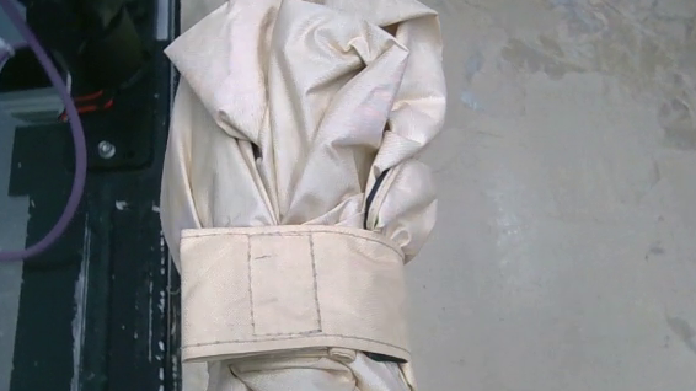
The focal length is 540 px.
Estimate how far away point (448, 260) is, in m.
0.41
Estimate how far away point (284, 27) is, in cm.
12.4
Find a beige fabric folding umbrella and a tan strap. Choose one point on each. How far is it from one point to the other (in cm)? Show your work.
Beige fabric folding umbrella: pixel (299, 193), depth: about 11.6 cm
Tan strap: pixel (292, 287), depth: about 10.8 cm
Gap in the image plane: about 2.0 cm
Depth gap = 11.6 - 10.8 = 0.8 cm
Total distance = sqrt(gap in the image plane^2 + depth gap^2) = sqrt(2.0^2 + 0.8^2) = 2.2 cm
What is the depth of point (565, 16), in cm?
48.2
